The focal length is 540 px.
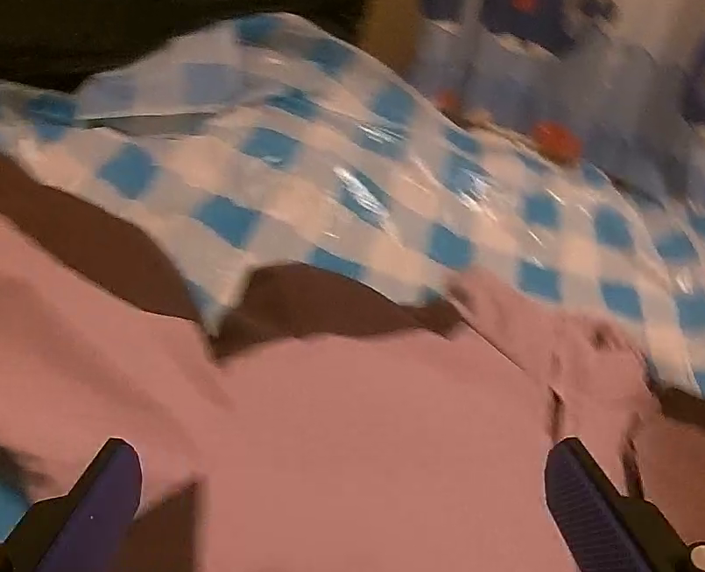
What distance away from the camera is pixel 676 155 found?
0.823m

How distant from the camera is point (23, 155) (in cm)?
38.5

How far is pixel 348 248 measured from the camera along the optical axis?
0.504 metres

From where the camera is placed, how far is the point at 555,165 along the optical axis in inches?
28.50

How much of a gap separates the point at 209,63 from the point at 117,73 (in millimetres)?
108

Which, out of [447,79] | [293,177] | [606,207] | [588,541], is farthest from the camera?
[447,79]

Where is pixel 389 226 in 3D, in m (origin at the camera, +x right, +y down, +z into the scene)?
(0.037, -0.061, 0.545)

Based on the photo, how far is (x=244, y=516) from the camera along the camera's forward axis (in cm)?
23.4

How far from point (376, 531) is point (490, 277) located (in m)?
0.291

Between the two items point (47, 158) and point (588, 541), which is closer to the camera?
point (588, 541)

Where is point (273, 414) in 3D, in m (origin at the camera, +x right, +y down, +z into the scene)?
(-0.044, 0.071, 0.294)

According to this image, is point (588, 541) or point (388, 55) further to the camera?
point (388, 55)

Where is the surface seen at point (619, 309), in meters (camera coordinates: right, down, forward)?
(0.303, 0.025, 0.561)

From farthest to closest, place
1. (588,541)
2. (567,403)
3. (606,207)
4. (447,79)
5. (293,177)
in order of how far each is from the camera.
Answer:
(447,79)
(606,207)
(293,177)
(567,403)
(588,541)

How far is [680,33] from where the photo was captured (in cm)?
77.3

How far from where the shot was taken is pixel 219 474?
9.82 inches

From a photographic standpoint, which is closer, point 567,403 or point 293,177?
point 567,403

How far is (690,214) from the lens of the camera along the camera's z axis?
0.725 m

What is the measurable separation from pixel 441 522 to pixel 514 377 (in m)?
0.158

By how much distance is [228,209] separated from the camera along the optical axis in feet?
1.565

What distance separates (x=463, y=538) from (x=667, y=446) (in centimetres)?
18.8

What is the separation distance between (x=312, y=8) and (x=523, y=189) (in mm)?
389

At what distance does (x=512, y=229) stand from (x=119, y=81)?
1.580 feet
